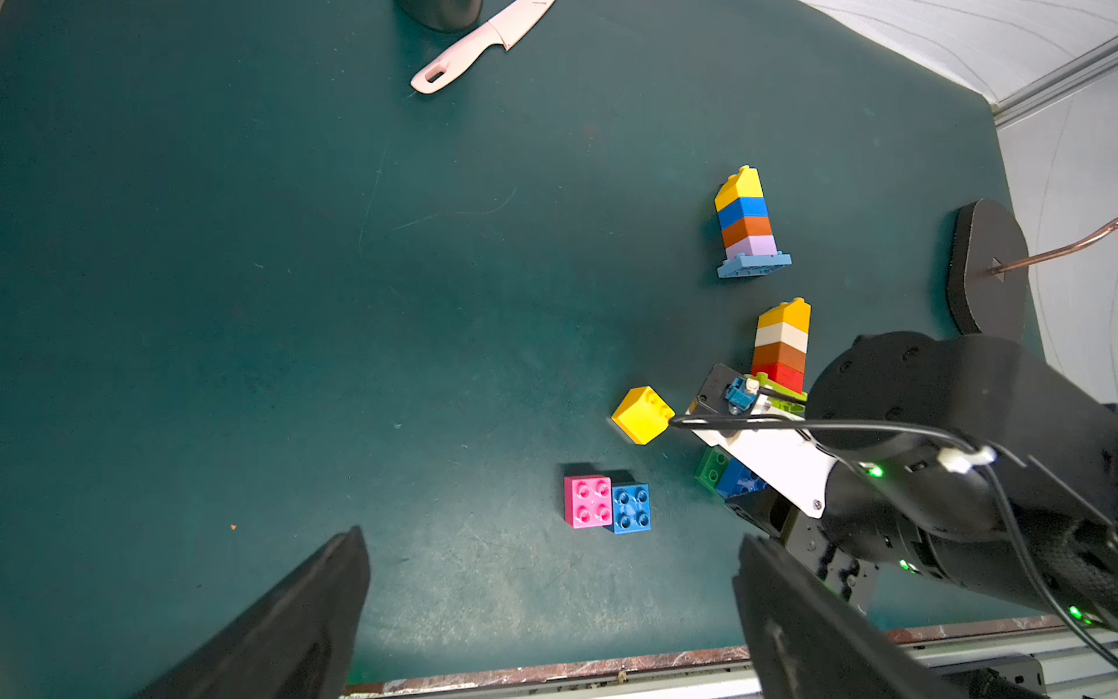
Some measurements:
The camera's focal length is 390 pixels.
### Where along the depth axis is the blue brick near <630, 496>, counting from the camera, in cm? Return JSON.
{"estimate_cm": 30.5}

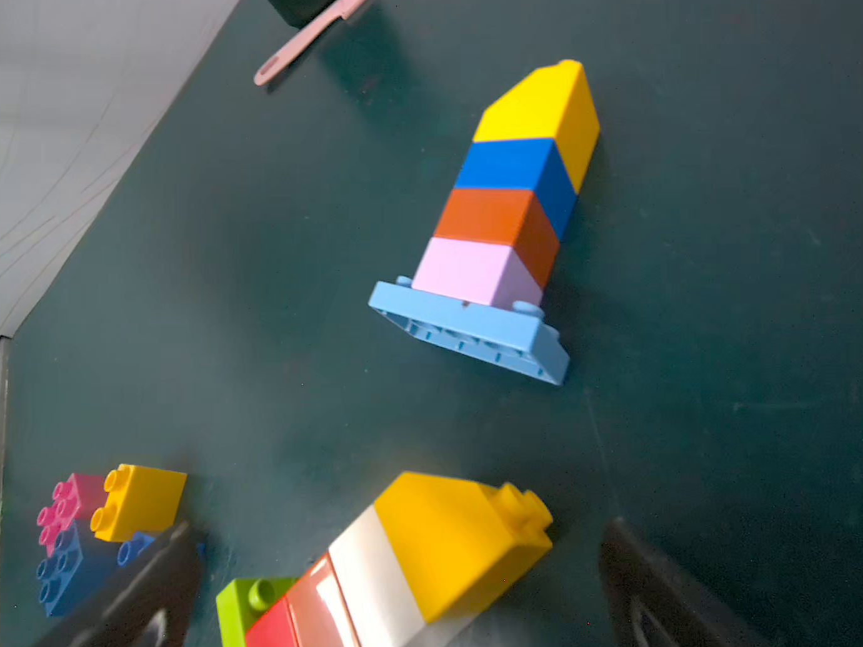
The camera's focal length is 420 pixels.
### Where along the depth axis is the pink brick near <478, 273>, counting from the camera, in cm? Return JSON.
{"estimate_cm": 13.6}

